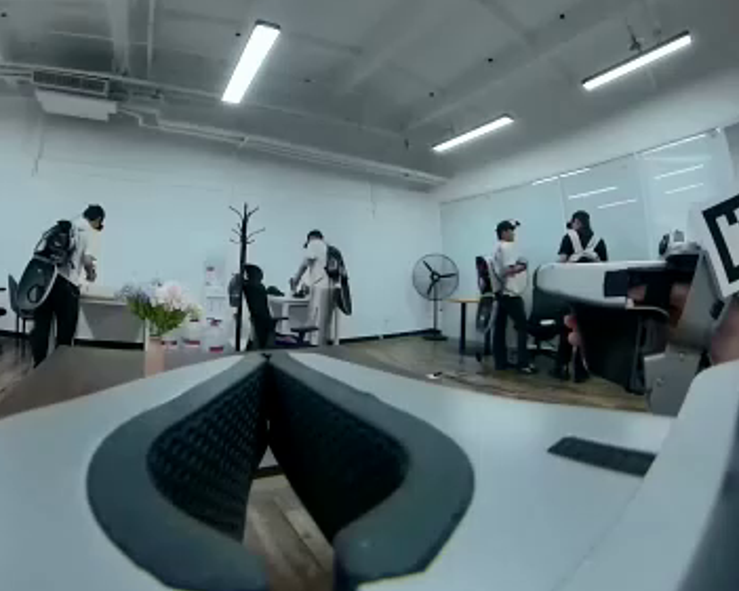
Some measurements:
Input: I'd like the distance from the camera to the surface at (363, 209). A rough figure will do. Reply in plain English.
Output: Roughly 15 feet.
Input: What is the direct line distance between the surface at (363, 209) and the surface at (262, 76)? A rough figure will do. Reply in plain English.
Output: Just about 8 feet.
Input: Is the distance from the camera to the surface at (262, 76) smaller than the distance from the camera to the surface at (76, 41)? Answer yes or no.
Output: No.
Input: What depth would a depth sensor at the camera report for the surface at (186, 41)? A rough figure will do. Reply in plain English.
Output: Roughly 7 feet.
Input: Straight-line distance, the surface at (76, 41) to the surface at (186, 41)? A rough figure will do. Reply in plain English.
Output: It comes to 4 feet.
